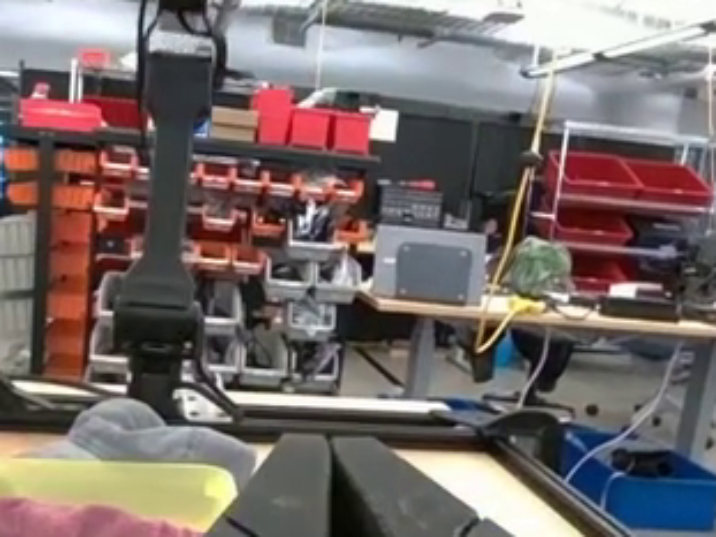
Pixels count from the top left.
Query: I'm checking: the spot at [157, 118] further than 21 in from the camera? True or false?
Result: True.
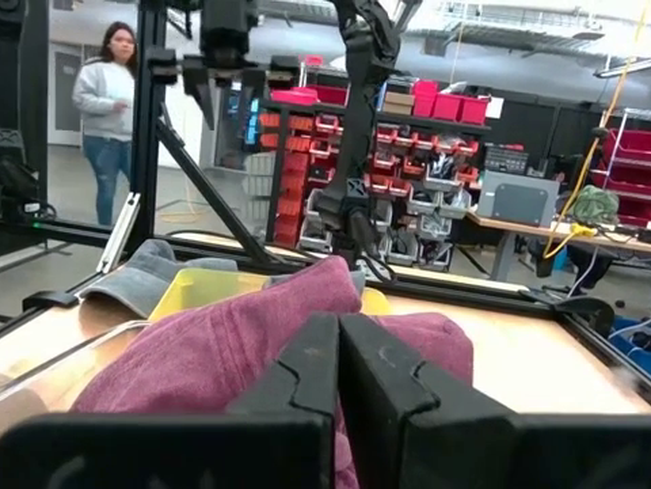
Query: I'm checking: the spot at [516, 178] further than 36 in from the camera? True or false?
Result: True.
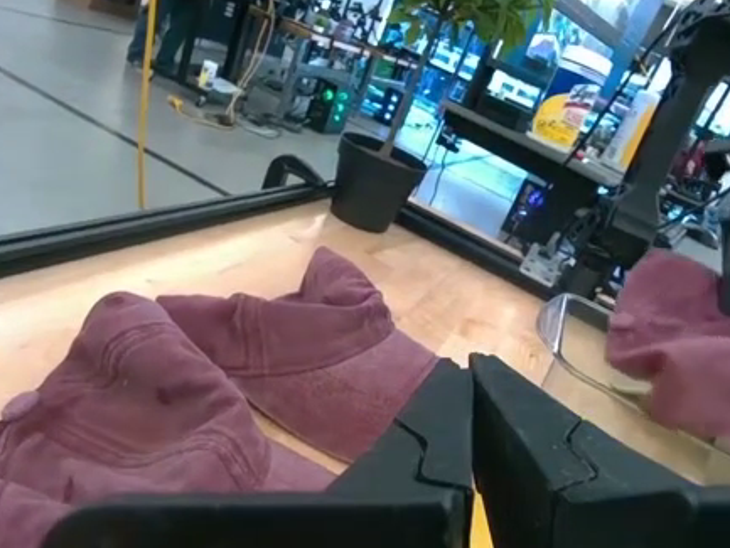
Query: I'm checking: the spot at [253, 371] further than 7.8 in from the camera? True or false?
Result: True.
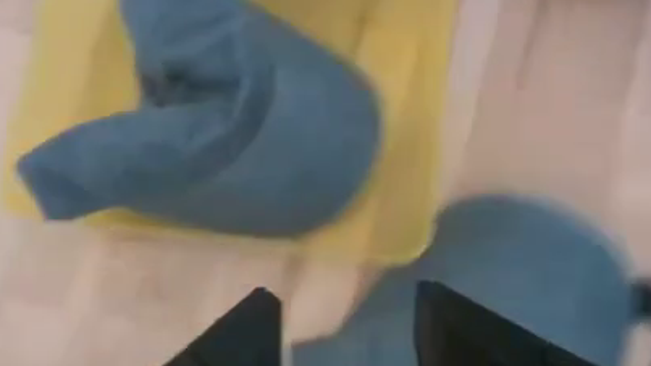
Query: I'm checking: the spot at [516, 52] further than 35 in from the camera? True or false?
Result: False.
